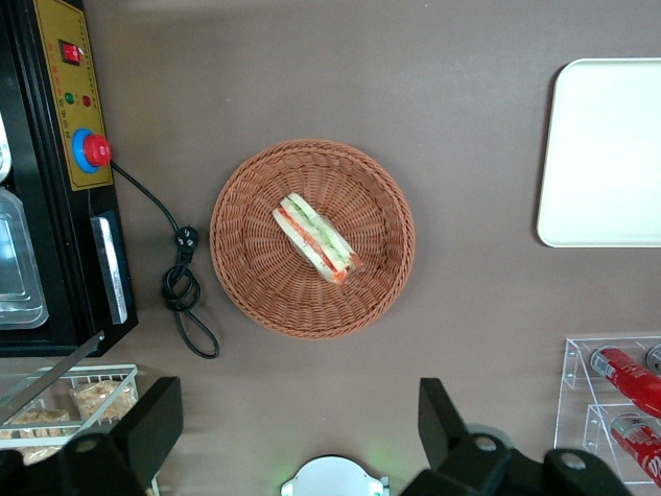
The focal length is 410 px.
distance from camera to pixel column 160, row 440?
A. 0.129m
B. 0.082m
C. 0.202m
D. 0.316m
A.
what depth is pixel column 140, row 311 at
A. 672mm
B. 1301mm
A.
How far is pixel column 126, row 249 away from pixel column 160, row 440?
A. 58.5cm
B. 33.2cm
A.
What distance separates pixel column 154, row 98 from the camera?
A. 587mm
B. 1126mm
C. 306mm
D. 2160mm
A.
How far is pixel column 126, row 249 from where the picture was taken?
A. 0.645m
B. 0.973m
A.
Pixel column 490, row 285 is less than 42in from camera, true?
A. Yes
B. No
A.
